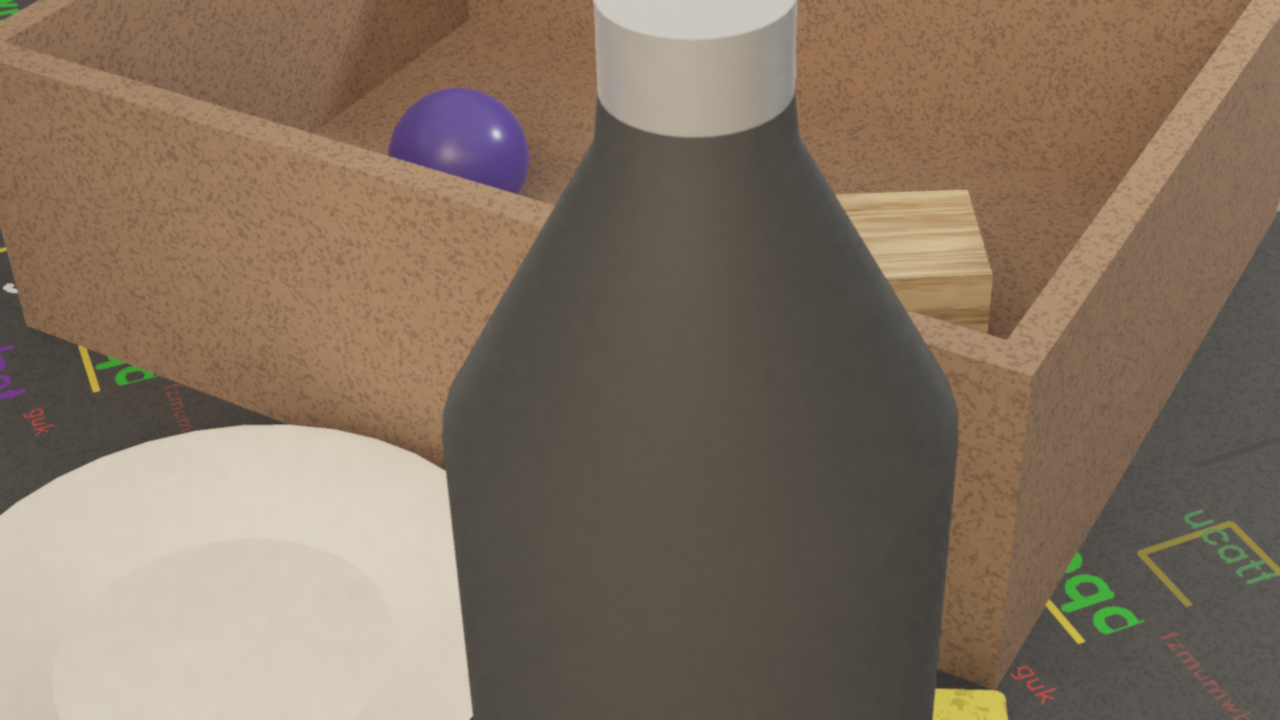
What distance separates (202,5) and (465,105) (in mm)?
113

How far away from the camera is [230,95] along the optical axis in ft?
2.672

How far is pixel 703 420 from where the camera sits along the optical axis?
0.979 ft

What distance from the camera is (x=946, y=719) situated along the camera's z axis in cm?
55.0

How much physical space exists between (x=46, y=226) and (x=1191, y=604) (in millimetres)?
423

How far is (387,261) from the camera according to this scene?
0.636 m

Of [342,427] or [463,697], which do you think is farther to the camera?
[342,427]

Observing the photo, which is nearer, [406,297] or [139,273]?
[406,297]

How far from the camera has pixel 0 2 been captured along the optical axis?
99.0cm

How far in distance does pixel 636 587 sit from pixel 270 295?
1.304ft

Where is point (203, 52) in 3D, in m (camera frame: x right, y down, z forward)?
(-0.175, -0.123, 0.792)

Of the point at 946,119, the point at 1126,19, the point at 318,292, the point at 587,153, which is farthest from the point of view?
the point at 946,119

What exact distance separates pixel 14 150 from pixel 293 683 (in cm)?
23.5

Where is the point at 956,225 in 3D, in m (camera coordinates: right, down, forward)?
(0.114, -0.049, 0.714)

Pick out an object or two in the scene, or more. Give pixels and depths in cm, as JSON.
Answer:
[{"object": "ball", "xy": [464, 138], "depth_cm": 76.9}]

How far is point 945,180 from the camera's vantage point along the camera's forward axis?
82.7 centimetres

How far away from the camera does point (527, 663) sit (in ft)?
1.077

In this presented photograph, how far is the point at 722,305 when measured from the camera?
0.970 ft
